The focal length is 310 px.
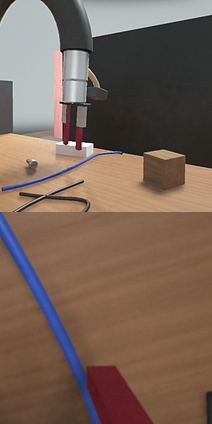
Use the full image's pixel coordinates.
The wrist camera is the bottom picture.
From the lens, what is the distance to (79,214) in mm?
150

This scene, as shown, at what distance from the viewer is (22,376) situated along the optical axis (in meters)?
0.171

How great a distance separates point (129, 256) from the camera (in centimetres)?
16.3

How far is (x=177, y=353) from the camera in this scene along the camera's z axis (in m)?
0.187

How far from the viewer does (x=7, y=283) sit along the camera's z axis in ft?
0.500

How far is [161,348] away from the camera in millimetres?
184

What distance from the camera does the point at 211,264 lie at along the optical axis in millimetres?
174

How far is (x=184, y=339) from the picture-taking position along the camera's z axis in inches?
7.29
